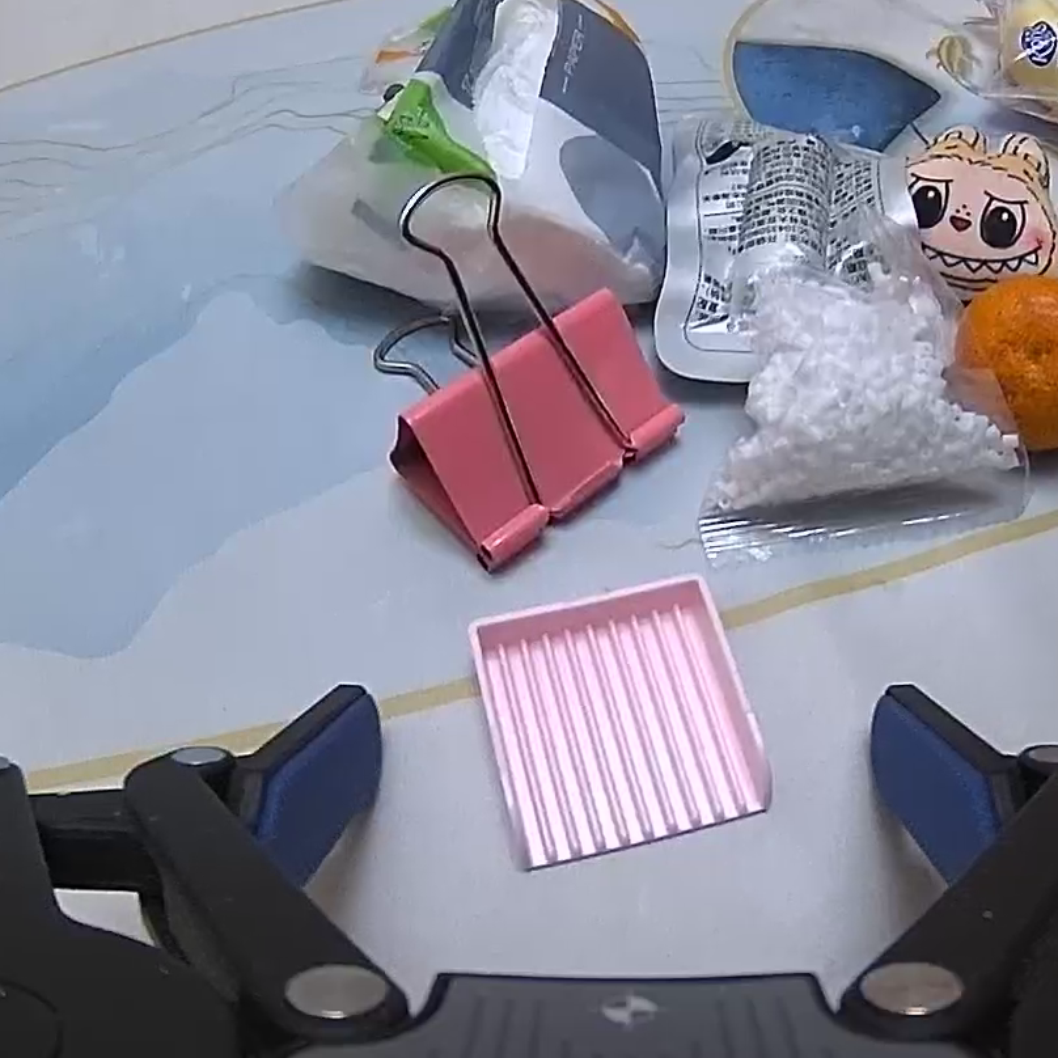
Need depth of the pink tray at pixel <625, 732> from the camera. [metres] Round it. Estimated at 0.17 metres.
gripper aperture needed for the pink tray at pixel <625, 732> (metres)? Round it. 0.04 metres, roughly.
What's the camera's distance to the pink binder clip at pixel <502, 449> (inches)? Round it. I'd estimate 7 inches.
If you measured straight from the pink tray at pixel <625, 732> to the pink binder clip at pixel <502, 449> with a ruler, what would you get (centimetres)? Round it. Roughly 6 centimetres.
